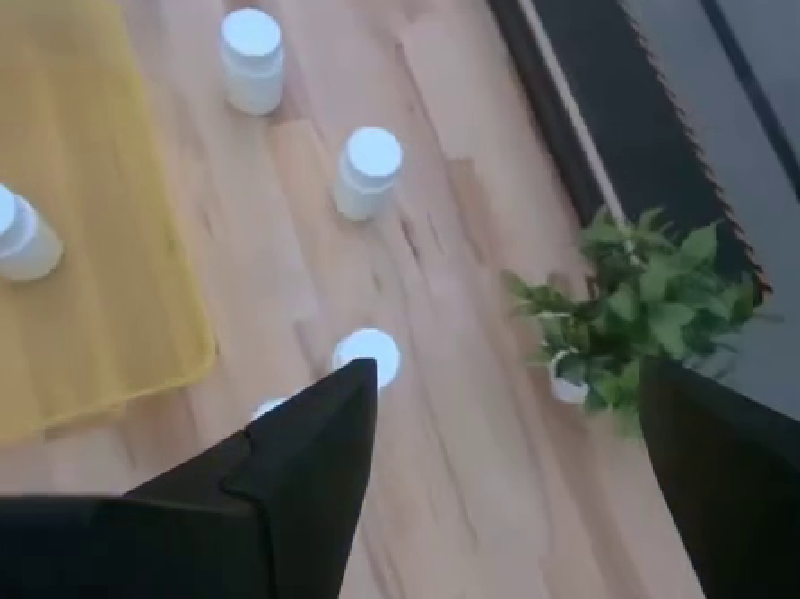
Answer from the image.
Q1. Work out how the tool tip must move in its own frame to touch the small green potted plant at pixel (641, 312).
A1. Right 0.09 meters, down 0.08 meters and forward 0.20 meters.

